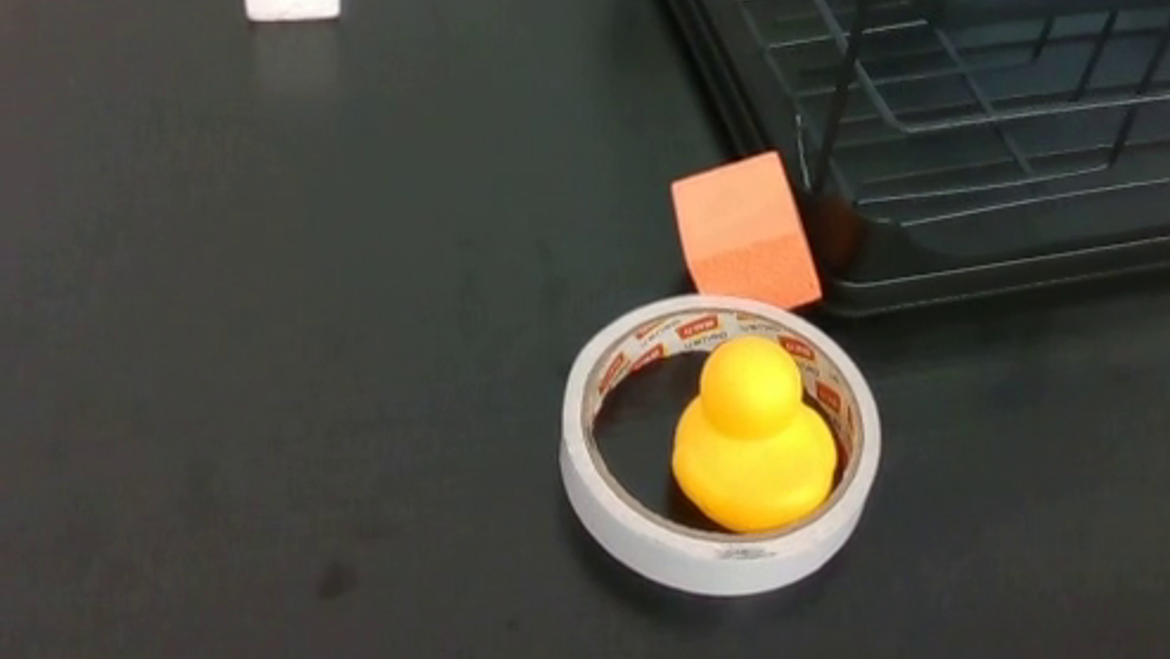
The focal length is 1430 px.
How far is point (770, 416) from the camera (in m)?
0.421
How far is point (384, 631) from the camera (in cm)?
38.8
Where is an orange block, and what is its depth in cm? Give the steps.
Position in the image: (744, 242)
Edges: (720, 167), (762, 302)
Apparent size = sqrt((762 - 720)^2 + (302 - 167)^2) = 141 px
Real size ≈ 4.8 cm
Depth = focal length * real size / apparent size = 1430 * 4.8 / 141 = 48.7 cm
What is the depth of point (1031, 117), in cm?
57.8
